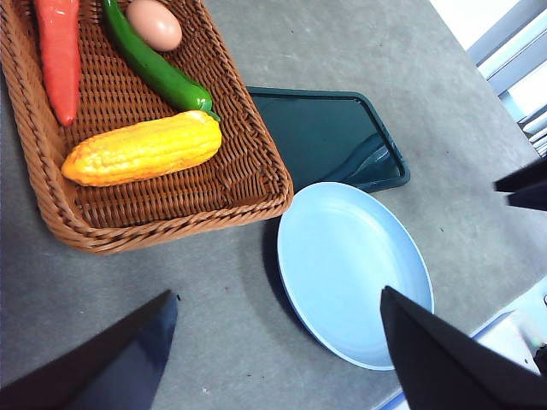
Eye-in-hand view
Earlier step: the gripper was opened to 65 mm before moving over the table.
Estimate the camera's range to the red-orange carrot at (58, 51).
approximately 318 millimeters
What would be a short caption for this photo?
Tabletop with food items and dishes
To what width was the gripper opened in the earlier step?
The gripper was opened to 65 mm.
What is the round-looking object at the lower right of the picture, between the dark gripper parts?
It is a pale blue plate.
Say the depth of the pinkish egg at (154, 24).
approximately 391 millimeters
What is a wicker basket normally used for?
It is normally used for holding, storing or carrying things.
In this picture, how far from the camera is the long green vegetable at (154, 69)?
approximately 374 millimeters
